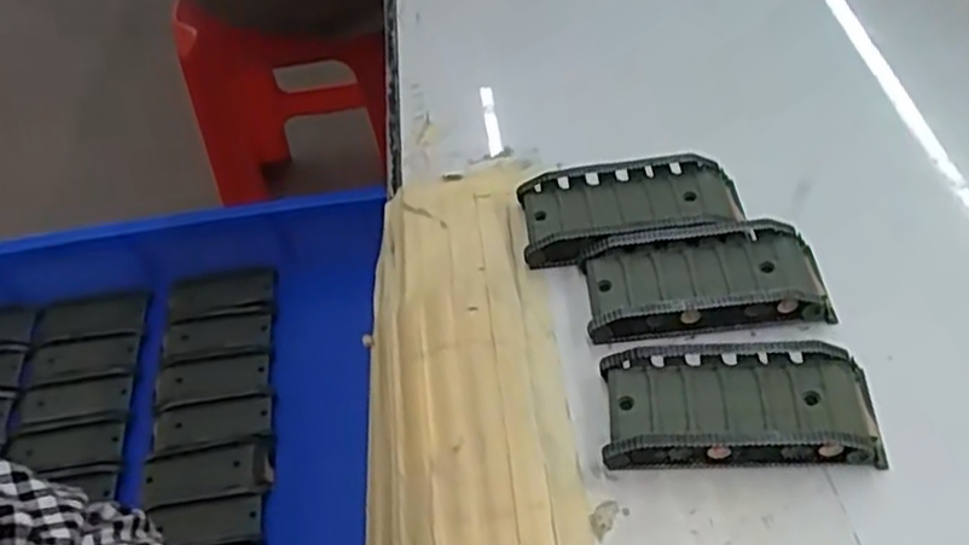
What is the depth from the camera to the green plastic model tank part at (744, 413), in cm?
29.8
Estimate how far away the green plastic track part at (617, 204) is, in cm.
36.1
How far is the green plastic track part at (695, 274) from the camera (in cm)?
33.4
